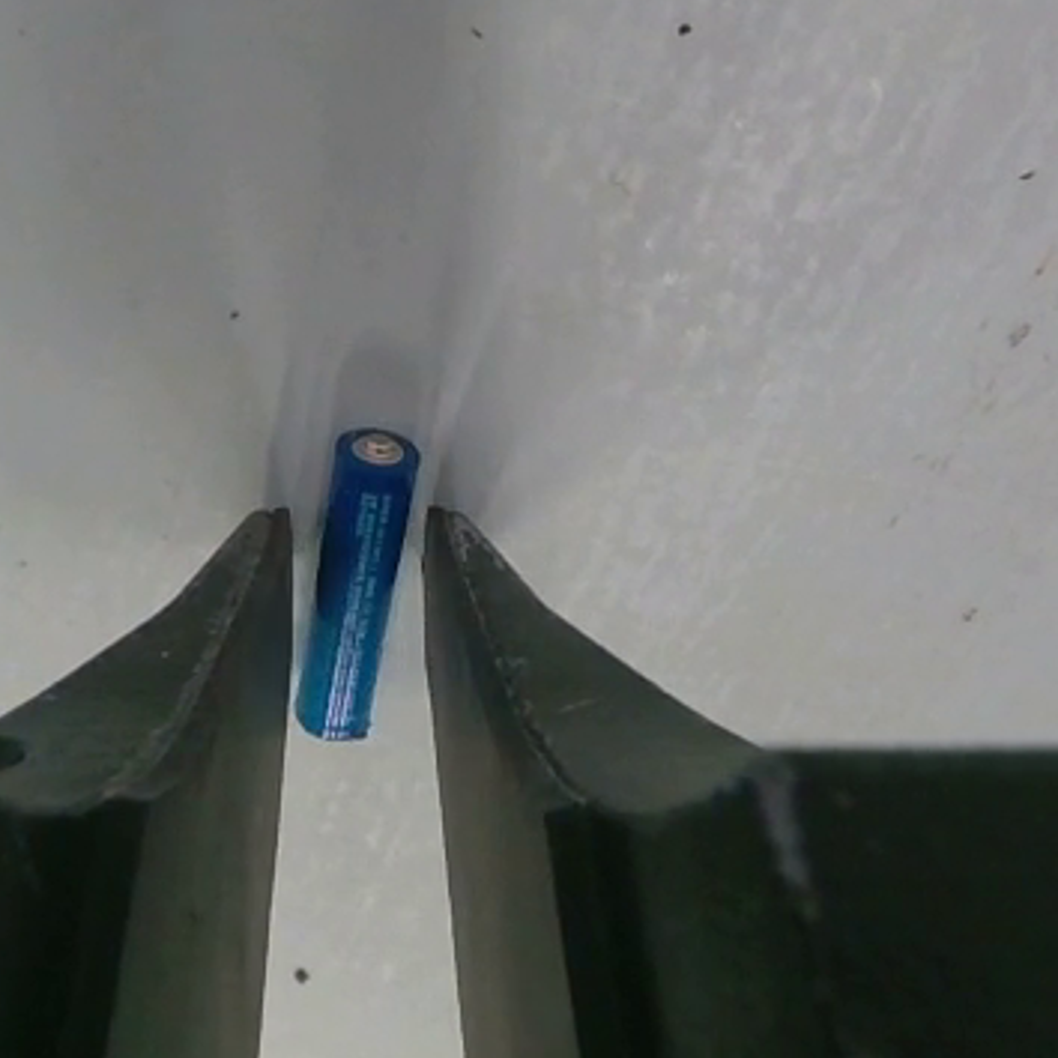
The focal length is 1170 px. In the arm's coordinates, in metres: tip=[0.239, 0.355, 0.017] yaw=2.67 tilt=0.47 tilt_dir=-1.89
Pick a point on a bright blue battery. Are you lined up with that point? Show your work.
Bright blue battery: at (375, 467)
Spot straight below the gripper: (356, 534)
Gap right in the picture ≈ 0.003 m
Gap up in the picture ≈ 0.012 m
Picture right, in the arm's axes = (cos(yaw), sin(yaw)) = (cos(2.67), sin(2.67)) = (-0.891, 0.454)
Picture up, in the arm's axes = (-sin(yaw), cos(yaw)) = (-0.454, -0.891)
Move = gap right × picture right + gap up × picture up = 0.003 × (-0.891, 0.454) + 0.012 × (-0.454, -0.891) = (-0.008, -0.009) m
New position = tip + move = (0.239, 0.355) + (-0.008, -0.009) = (0.231, 0.346) m
Distance to move = √((-0.008)² + (-0.009)²) = 0.012 m
Lined up (within 0.02 m)? 0.012 < 0.02, so yes
